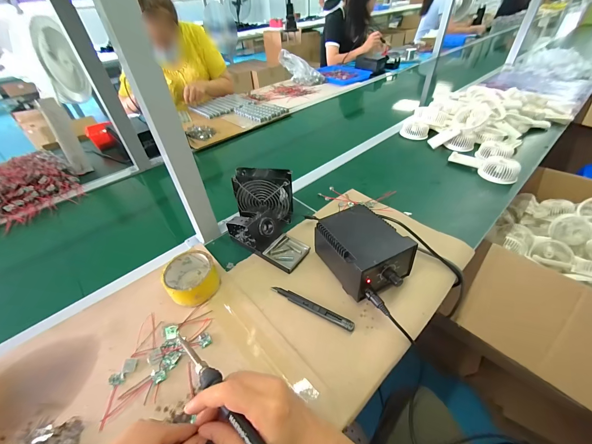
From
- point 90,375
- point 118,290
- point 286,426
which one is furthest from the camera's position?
point 118,290

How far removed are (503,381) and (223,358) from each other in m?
0.920

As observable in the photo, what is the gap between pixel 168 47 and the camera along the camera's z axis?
3.712ft

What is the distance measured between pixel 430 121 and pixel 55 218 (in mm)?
1165

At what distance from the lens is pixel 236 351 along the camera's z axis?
38.2 centimetres

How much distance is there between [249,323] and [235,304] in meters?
0.043

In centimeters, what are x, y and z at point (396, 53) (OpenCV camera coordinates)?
(74.3, -124.1, 187.6)

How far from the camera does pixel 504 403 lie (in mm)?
783

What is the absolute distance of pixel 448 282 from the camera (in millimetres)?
451

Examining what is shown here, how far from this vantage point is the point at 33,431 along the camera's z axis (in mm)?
320

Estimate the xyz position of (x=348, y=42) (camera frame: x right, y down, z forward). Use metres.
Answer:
(0.395, -1.337, 1.899)

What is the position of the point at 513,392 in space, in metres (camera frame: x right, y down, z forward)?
(0.659, 0.515, 0.770)

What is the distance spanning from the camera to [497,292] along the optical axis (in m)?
0.592

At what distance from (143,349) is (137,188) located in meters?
0.612

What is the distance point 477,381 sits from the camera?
33.93 inches

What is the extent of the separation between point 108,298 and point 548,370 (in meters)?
1.045

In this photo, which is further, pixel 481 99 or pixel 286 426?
pixel 481 99

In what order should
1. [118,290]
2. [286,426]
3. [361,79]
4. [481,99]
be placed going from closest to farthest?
1. [286,426]
2. [118,290]
3. [481,99]
4. [361,79]

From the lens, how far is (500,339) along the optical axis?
0.572 metres

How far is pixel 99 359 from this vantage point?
15.03 inches

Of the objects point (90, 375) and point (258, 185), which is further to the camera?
point (258, 185)

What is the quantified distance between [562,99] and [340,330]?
1803 mm

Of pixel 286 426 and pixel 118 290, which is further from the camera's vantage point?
pixel 118 290
